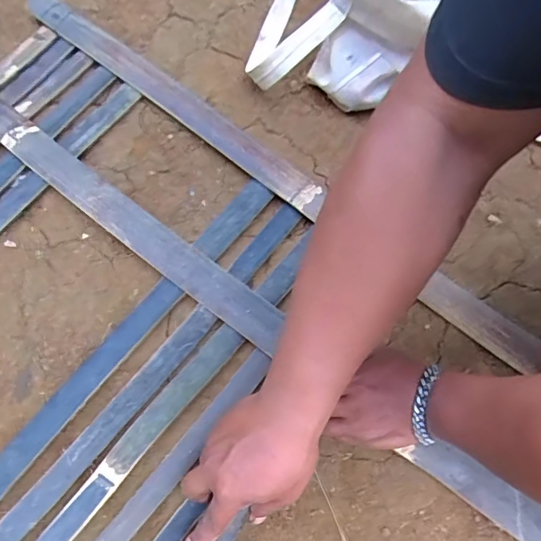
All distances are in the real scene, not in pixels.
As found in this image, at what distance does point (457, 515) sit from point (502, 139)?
36.1cm

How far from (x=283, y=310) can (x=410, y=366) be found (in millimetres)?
147

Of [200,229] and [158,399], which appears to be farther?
[200,229]

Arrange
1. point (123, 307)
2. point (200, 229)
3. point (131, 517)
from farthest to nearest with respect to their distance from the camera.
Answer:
point (200, 229)
point (123, 307)
point (131, 517)

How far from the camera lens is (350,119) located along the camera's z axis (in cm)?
66.5

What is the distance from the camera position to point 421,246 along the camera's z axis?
1.118 ft

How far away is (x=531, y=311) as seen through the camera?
0.575 metres

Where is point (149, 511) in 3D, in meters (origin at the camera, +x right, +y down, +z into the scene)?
(-0.119, 0.237, 0.429)

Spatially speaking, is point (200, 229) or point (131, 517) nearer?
point (131, 517)

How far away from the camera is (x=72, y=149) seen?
59.3 cm

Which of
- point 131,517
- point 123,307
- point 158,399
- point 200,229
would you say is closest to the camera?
point 131,517

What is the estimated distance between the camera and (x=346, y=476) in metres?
0.489

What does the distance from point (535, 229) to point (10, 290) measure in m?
0.612

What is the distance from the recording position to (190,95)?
2.099ft

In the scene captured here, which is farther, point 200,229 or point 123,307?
point 200,229

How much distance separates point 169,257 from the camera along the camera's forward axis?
0.534m

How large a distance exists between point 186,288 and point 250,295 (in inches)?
2.77

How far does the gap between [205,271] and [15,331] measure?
0.224 meters

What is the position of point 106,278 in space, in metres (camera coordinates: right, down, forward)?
(-0.191, 0.012, 0.537)

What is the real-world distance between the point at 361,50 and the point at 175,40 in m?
0.243

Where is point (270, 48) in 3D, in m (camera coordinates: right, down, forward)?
(-0.008, -0.285, 0.702)

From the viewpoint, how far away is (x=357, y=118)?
2.176ft

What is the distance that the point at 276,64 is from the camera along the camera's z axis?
62.9 cm
